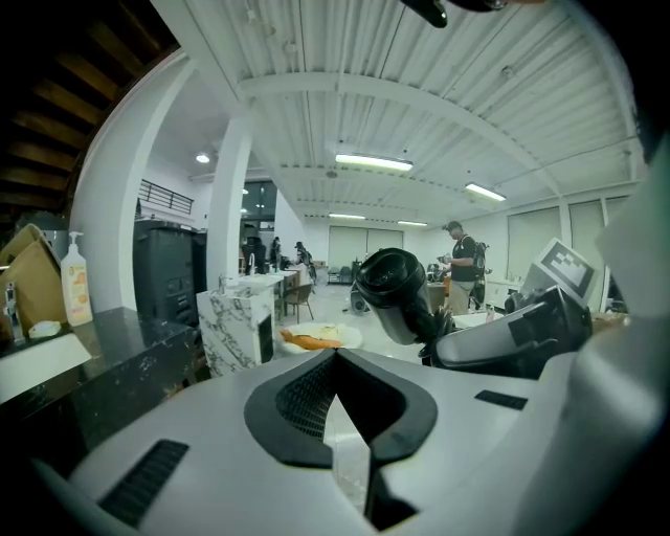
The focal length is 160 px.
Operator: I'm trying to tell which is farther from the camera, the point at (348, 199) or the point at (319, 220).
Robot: The point at (319, 220) is further away.
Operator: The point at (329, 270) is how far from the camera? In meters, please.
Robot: Roughly 5.20 m.
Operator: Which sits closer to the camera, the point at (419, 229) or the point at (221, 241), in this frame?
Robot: The point at (221, 241) is in front.
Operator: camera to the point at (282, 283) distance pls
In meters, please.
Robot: It's roughly 2.34 m from the lens.
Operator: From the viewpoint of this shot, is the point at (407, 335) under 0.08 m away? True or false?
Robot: false
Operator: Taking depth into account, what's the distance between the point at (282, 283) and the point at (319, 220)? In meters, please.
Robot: They're about 3.39 m apart.
